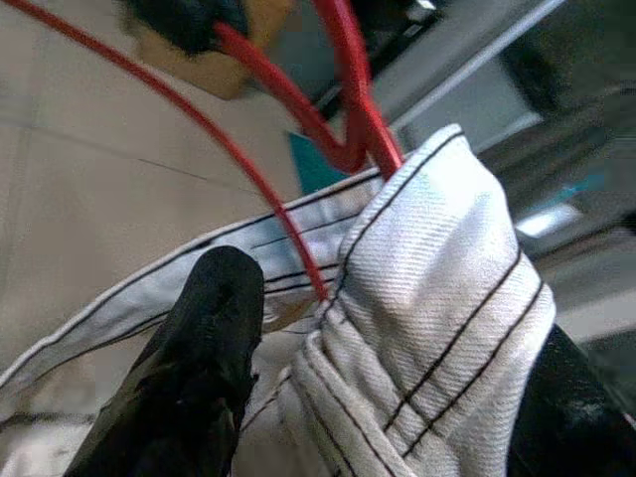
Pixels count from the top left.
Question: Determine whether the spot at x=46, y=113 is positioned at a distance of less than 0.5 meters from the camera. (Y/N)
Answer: N

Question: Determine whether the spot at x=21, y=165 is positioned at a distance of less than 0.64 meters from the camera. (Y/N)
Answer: N

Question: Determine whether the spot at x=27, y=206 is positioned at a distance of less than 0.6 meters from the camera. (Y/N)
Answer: N

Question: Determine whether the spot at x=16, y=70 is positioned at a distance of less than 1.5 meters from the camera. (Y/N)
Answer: Y

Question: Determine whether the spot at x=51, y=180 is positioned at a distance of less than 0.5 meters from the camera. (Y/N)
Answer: N

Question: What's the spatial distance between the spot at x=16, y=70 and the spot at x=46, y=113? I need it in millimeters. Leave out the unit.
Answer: 116

